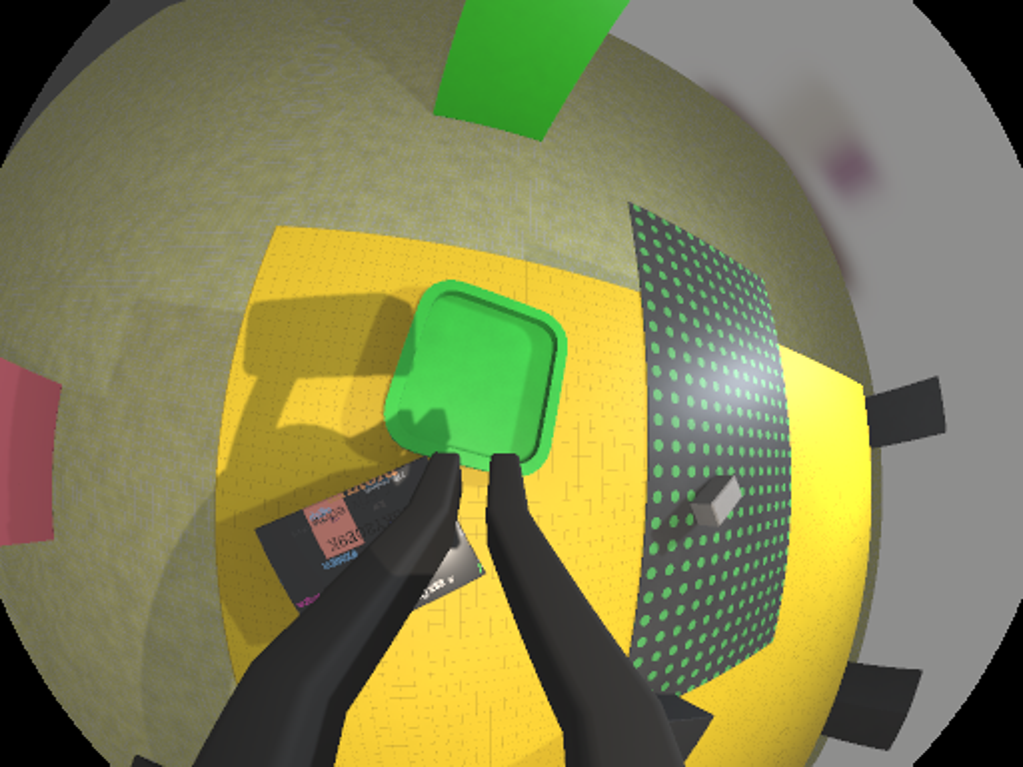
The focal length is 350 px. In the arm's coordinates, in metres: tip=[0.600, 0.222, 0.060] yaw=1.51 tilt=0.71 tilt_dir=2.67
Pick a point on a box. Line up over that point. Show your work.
Box: pixel (346, 530)
Going straight down, the gripper lands at: (436, 471)
Offset right in the picture ≈ -0.050 m
Offset up in the picture ≈ -0.033 m
Picture right, in the arm's axes = (cos(yaw), sin(yaw)) = (cos(1.51), sin(1.51)) = (0.061, 0.998)
Picture up, in the arm's axes = (-sin(yaw), cos(yaw)) = (-0.998, 0.061)
Move = offset right × picture right + offset up × picture up = -0.050 × (0.061, 0.998) + (-0.033) × (-0.998, 0.061) = (0.030, -0.052) m
Goal = tip + move = (0.600, 0.222) + (0.030, -0.052) = (0.630, 0.170) m
Length of the move = √(0.030² + (-0.052)²) = 0.060 m
Lined up already (within 0.02 m)? 0.060 ≥ 0.02, so no
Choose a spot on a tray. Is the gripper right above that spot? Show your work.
Tray: pixel (478, 378)
Going straight down, the gripper lands at: (436, 471)
Offset right in the picture ≈ 0.023 m
Offset up in the picture ≈ 0.057 m
Picture right, in the arm's axes = (cos(yaw), sin(yaw)) = (cos(1.51), sin(1.51)) = (0.061, 0.998)
Picture up, in the arm's axes = (-sin(yaw), cos(yaw)) = (-0.998, 0.061)
Move = offset right × picture right + offset up × picture up = 0.023 × (0.061, 0.998) + 0.057 × (-0.998, 0.061) = (-0.055, 0.026) m
Goal = tip + move = (0.600, 0.222) + (-0.055, 0.026) = (0.545, 0.248) m
Length of the move = √((-0.055)² + 0.026²) = 0.061 m
Lined up (within 0.02 m)? 0.061 ≥ 0.02, so no
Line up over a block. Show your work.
Block: pixel (716, 500)
Going straight down, the gripper lands at: (436, 471)
Offset right in the picture ≈ 0.208 m
Offset up in the picture ≈ -0.028 m
Picture right, in the arm's axes = (cos(yaw), sin(yaw)) = (cos(1.51), sin(1.51)) = (0.061, 0.998)
Picture up, in the arm's axes = (-sin(yaw), cos(yaw)) = (-0.998, 0.061)
Move = offset right × picture right + offset up × picture up = 0.208 × (0.061, 0.998) + (-0.028) × (-0.998, 0.061) = (0.041, 0.206) m
Goal = tip + move = (0.600, 0.222) + (0.041, 0.206) = (0.641, 0.428) m
Length of the move = √(0.041² + 0.206²) = 0.210 m
Lined up already (within 0.02 m)? 0.210 ≥ 0.02, so no
